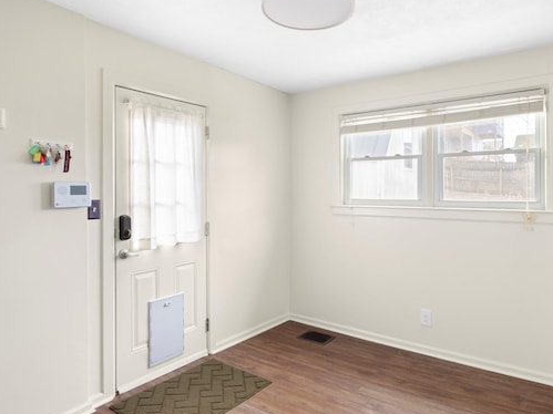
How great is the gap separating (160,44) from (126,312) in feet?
6.50

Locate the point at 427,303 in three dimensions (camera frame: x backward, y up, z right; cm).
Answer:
(-339, -86, 134)

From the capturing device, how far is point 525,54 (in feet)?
9.59

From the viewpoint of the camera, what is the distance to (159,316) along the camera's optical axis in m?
2.92

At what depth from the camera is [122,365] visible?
8.82 ft

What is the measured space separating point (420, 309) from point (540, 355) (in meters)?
0.92

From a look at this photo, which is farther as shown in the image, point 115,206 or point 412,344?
point 412,344

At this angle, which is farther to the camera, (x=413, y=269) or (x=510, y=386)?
(x=413, y=269)

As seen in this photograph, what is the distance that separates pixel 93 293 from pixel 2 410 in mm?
749

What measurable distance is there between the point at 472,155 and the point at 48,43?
3156 millimetres

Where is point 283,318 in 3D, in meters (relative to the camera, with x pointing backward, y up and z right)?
(-4.23, -1.23, 0.07)

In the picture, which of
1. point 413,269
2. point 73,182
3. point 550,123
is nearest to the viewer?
point 73,182

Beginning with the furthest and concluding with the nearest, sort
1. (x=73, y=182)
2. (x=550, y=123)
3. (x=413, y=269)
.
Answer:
(x=413, y=269), (x=550, y=123), (x=73, y=182)

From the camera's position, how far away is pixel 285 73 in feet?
11.6

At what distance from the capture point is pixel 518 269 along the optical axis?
2.96m

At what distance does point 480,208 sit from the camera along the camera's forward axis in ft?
10.3

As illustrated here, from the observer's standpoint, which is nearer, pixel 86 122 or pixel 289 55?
pixel 86 122

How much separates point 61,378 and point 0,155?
1343mm

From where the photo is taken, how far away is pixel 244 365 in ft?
10.3

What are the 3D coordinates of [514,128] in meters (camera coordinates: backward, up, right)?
(-3.02, 0.61, 1.87)

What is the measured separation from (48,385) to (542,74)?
3.93 meters

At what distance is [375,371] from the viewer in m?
3.05

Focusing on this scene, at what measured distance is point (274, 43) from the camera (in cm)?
287
